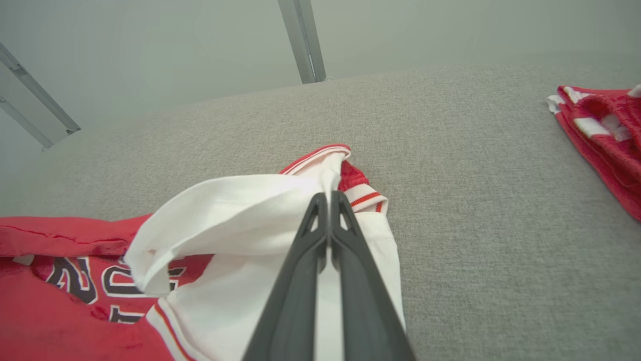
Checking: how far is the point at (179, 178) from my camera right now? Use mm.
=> 260
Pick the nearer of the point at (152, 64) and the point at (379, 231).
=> point at (379, 231)
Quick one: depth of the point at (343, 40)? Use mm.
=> 638
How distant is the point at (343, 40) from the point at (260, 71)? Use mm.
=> 251
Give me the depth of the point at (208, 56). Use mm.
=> 704
